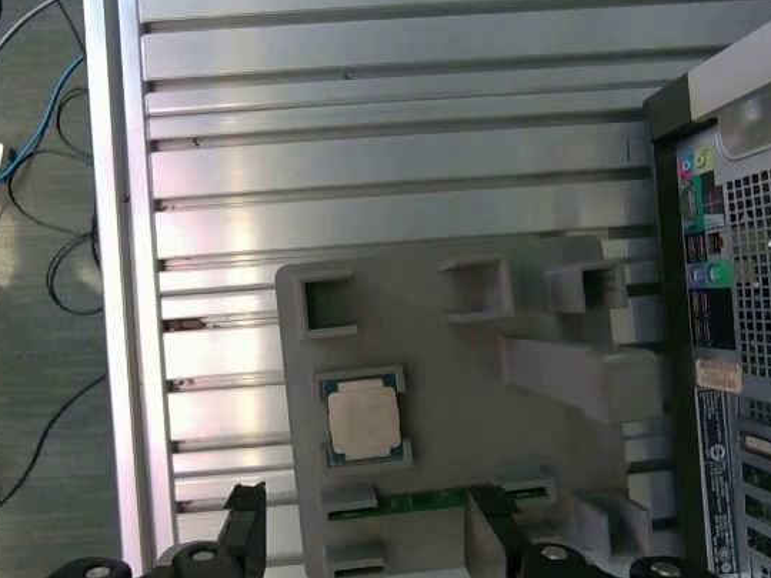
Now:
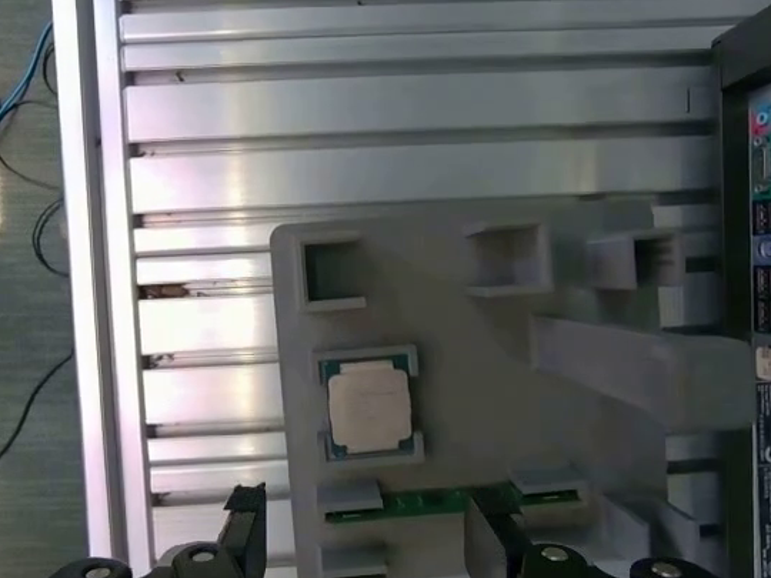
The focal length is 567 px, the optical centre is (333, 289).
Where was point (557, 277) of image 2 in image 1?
[522, 303]
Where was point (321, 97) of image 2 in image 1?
[316, 157]
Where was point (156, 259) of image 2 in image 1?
[177, 297]
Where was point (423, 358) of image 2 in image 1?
[409, 376]
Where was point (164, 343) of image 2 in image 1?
[185, 369]
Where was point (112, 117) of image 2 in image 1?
[139, 178]
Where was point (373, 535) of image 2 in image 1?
[371, 534]
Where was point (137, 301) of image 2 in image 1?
[162, 334]
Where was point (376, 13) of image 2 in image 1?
[360, 85]
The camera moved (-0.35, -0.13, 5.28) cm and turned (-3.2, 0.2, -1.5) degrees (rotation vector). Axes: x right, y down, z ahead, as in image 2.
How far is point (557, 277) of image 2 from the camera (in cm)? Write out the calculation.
In image 1: (522, 303)
Lens distortion: small
With the camera's turn undone = (522, 303) rotated by (3.2, -0.2, 1.5) degrees = (520, 276)
Disparity in x = 520 - 557 = -37 px
Pixels from centre = 520 - 333 = 187 px
Depth = (focal length * move right - pixels from centre * move ahead) / disparity = (567 * (-0.35) - 187 * 5.28) / (-37) = (-198.45 - 987.36) / (-37) = -1185.81 / (-37) = 32.0 cm
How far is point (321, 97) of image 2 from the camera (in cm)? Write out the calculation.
In image 1: (316, 157)
Lens distortion: small
With the camera's turn undone = (316, 157) rotated by (3.2, -0.2, 1.5) degrees = (318, 123)
Disparity in y = 123 - 97 = 26 px
Pixels from centre = 123 - 289 = -166 px
Depth = (focal length * move down - pixels from centre * move ahead) / disparity = (567 * (-0.13) - (-166) * 5.28) / 26 = (-73.71 - (-876.48)) / 26 = 802.77 / 26 = 30.9 cm
